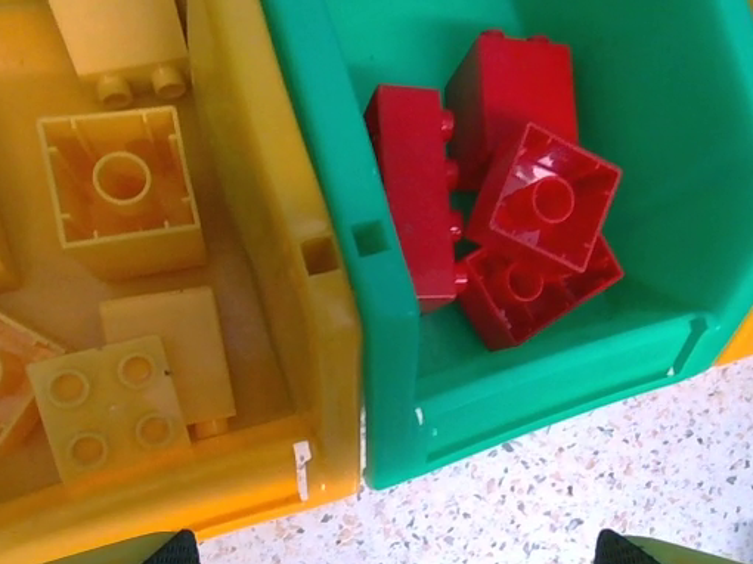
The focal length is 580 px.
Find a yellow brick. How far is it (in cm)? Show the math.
Position in the image: (109, 406)
Edge pixels: (93, 350), (125, 467)
Size in pixels = sqrt((125 - 93)^2 + (467 - 350)^2) = 121 px
Actual size ≈ 3.0 cm
Distance = focal length * actual size / size in pixels = 580 * 3.0 / 121 = 14.4 cm
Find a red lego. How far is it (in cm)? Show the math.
Position in the image: (408, 121)
Edge pixels: (400, 88), (457, 294)
Size in pixels = sqrt((457 - 400)^2 + (294 - 88)^2) = 214 px
Actual size ≈ 6.2 cm
Distance = focal length * actual size / size in pixels = 580 * 6.2 / 214 = 16.8 cm
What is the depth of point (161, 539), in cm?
8.4
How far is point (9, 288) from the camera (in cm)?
16.4
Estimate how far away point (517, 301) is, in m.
0.18
